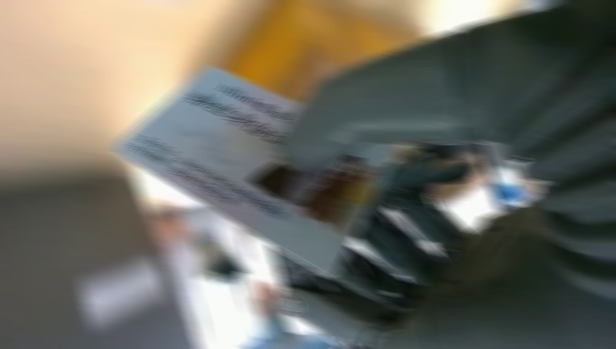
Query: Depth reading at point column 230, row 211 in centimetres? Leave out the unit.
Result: 12
